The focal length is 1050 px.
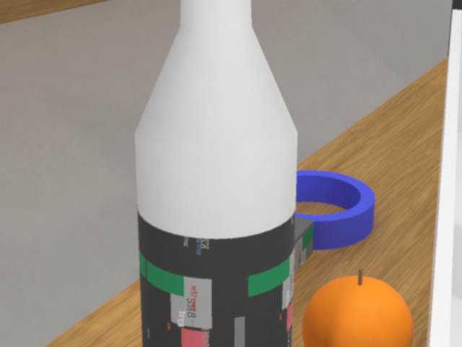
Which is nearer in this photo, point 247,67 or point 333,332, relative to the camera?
point 247,67

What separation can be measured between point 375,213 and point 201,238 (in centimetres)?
39.8

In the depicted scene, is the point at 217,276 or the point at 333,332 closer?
the point at 217,276

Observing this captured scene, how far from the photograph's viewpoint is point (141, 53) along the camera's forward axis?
3.760m

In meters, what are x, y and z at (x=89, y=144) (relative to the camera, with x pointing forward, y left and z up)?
(2.947, 0.396, 0.082)

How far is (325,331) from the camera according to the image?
1.970ft

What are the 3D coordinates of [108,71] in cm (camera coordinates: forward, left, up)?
(357.0, 41.6, 34.7)

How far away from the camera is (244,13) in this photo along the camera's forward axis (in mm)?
459

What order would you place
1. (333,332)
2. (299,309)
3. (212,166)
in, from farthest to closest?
(299,309) > (333,332) > (212,166)

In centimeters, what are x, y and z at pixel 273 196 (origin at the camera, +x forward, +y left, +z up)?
(47.3, -1.9, -1.0)

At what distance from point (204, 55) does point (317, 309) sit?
0.211 metres

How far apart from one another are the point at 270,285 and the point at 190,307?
38 mm

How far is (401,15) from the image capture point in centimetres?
426.7

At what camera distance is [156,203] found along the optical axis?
18.70 inches

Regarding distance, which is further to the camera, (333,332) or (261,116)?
(333,332)

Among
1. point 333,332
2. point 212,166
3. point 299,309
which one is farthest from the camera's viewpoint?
point 299,309

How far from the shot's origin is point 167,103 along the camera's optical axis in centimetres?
46.4

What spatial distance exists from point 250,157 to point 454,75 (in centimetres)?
37.2

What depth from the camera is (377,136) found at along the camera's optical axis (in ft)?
3.300

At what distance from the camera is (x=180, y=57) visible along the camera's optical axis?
0.462 metres

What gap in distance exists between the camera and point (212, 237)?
18.48 inches

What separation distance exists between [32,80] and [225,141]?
310.2 centimetres

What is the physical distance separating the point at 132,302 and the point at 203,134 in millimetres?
285
